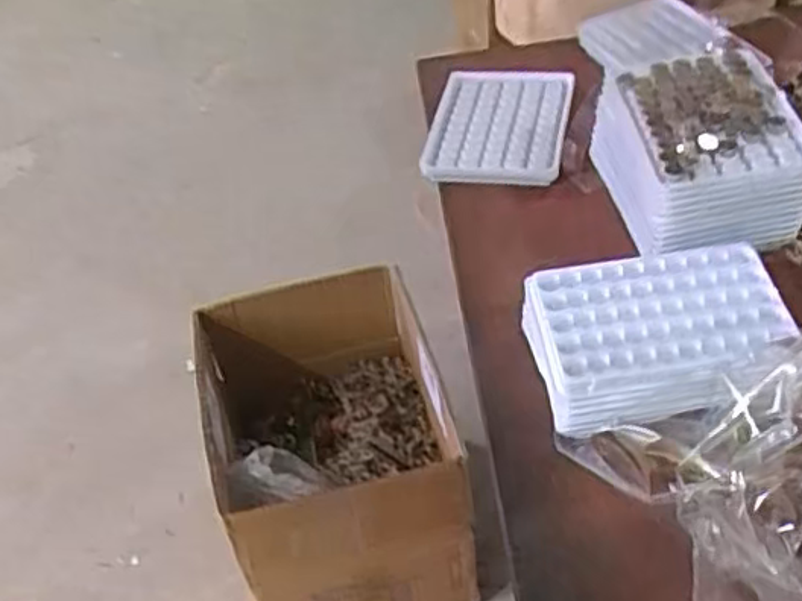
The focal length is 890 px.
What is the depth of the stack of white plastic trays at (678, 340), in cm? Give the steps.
Edge pixels: (532, 358), (787, 307)
Actual size ≈ 13.9 cm
Size in pixels = sqrt((787 - 532)^2 + (358 - 307)^2) = 260 px
Depth = focal length * actual size / size in pixels = 890 * 13.9 / 260 = 47.6 cm
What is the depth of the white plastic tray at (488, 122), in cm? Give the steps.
Edge pixels: (429, 129), (567, 129)
Actual size ≈ 10.0 cm
Size in pixels = 567 - 429 = 138 px
Depth = focal length * actual size / size in pixels = 890 * 10.0 / 138 = 64.5 cm
